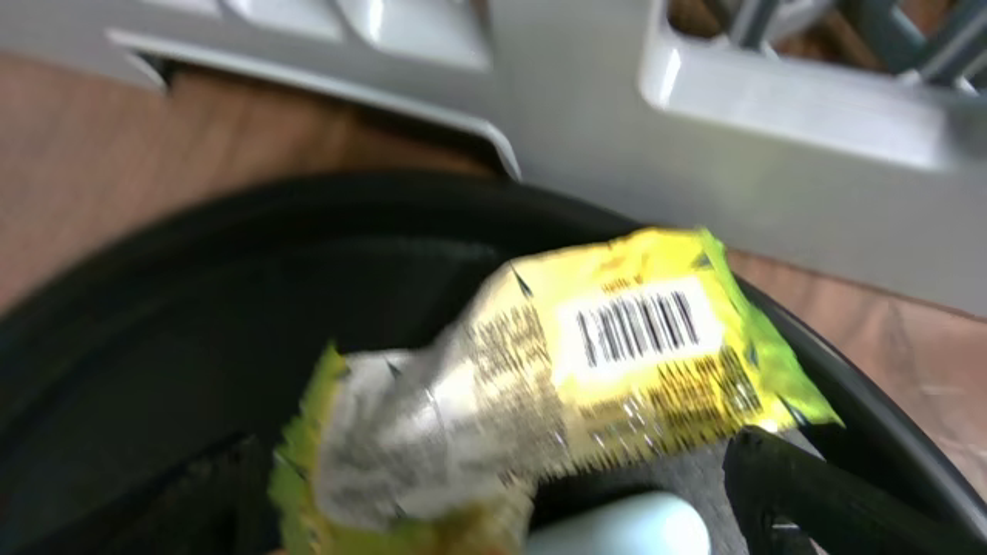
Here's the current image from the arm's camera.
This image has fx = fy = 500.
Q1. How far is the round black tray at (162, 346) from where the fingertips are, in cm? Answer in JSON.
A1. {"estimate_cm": 13.8}

